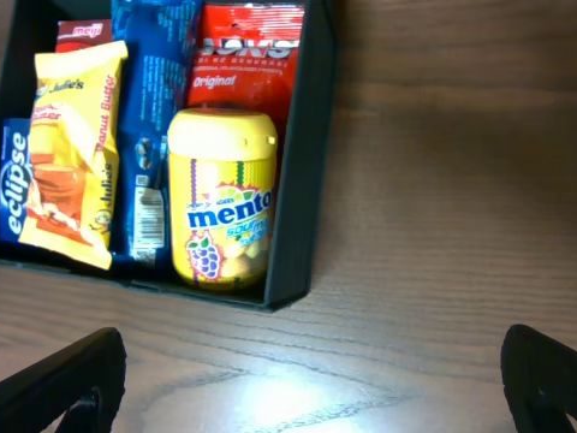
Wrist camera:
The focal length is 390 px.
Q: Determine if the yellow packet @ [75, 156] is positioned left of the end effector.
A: Yes
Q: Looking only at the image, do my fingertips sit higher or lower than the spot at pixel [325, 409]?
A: Higher
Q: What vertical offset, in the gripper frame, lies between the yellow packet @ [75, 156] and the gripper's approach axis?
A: Up 1.3 cm
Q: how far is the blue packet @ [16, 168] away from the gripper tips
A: 23.1 cm
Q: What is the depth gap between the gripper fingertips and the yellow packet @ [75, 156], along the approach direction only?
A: 13.0 cm
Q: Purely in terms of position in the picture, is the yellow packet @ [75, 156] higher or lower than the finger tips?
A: Higher
